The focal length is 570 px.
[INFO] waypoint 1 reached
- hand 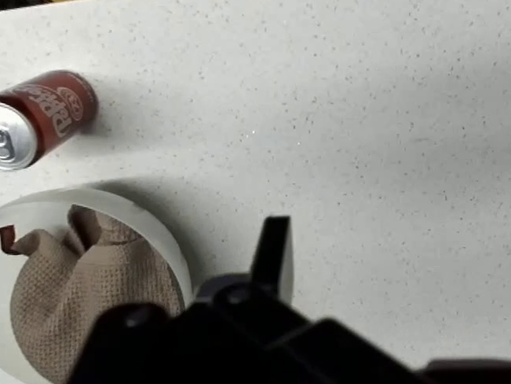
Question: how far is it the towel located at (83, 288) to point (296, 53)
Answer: 268 millimeters

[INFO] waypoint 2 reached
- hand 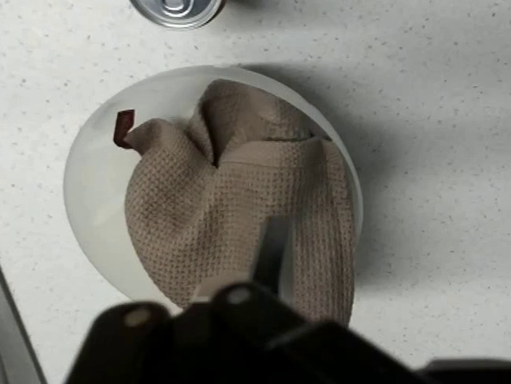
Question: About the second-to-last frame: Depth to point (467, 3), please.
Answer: About 445 millimeters from the camera.

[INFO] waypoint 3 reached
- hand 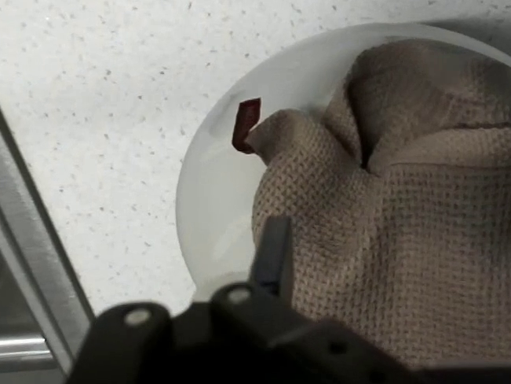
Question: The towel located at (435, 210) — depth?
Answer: Roughly 249 millimeters from the viewpoint.

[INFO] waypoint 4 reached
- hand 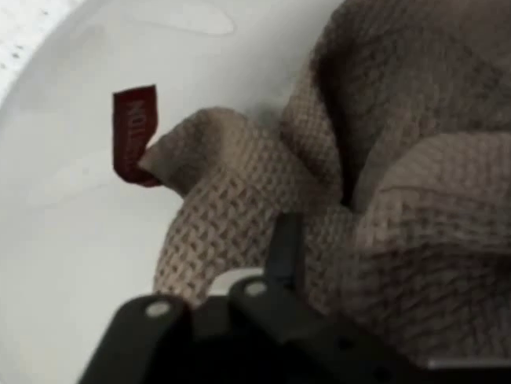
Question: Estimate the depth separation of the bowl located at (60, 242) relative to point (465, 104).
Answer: Roughly 26 millimeters.

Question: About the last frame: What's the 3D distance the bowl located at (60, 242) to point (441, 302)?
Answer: It's about 102 millimeters.

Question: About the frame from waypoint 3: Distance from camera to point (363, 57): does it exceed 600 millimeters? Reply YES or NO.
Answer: NO

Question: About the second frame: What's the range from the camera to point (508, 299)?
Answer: That's 509 millimeters.

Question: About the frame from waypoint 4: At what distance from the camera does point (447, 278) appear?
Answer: 125 millimeters.

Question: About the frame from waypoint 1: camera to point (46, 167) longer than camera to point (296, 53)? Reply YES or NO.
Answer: YES

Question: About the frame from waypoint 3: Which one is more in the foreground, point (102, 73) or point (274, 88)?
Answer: Going with point (274, 88).

